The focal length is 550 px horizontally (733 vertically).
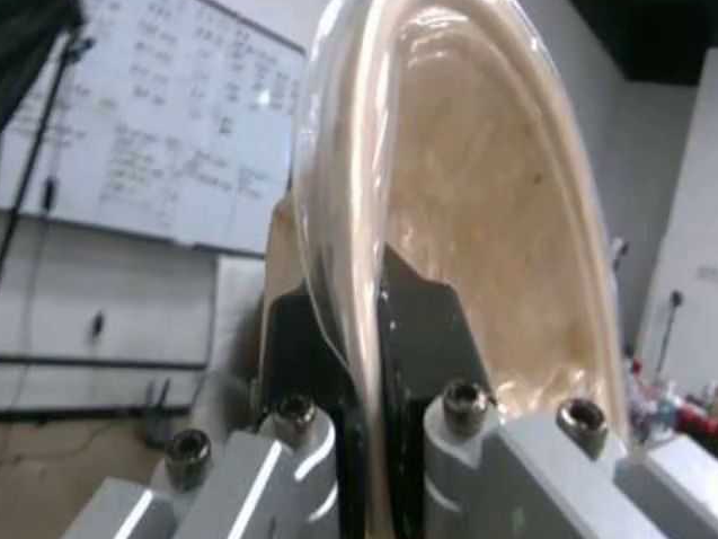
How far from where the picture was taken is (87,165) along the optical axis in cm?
215.3

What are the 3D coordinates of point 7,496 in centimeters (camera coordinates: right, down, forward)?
(-128.7, 62.7, 191.9)

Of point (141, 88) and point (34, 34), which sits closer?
point (34, 34)

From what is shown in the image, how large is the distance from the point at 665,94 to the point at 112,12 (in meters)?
4.96

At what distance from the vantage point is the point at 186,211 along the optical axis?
252.7 cm

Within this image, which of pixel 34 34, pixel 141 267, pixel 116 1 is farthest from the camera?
pixel 141 267

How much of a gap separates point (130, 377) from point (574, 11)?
165.65 inches

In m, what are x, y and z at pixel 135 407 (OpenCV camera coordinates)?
(-1.155, 0.537, 2.772)

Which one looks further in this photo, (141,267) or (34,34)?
(141,267)

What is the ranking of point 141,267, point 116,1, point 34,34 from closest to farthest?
point 34,34, point 116,1, point 141,267

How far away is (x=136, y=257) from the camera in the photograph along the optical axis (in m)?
2.61

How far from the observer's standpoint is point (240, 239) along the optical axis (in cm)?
277.9

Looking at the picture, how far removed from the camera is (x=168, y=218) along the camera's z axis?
8.076 feet

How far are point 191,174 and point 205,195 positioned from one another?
0.12 m

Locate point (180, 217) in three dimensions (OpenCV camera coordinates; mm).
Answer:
(-836, -184, 2511)

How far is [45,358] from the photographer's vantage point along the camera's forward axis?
238.4 centimetres

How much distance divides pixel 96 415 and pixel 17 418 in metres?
0.36

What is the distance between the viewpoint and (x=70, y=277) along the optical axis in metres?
2.40

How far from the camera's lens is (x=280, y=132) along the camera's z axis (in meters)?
2.82

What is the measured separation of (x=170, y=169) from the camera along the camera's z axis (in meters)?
2.42

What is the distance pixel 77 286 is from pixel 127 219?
38.0cm

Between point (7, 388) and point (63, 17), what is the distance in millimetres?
1749

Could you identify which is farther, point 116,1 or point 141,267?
point 141,267
